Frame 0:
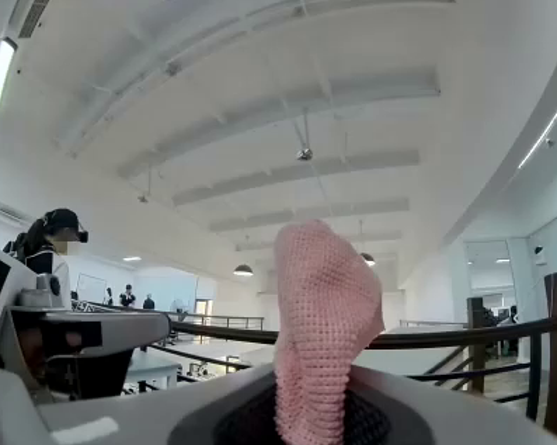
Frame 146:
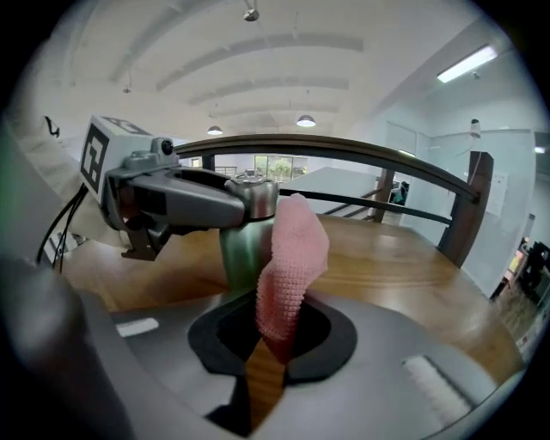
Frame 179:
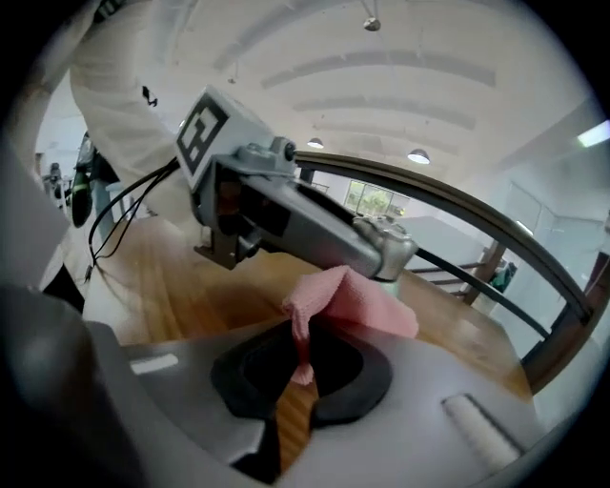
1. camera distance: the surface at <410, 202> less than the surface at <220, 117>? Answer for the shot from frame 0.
Nope
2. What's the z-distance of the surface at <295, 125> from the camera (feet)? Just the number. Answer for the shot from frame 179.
16.5
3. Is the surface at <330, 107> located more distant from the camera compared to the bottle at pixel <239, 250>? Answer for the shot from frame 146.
Yep
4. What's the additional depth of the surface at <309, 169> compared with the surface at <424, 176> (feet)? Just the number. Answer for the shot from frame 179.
0.9
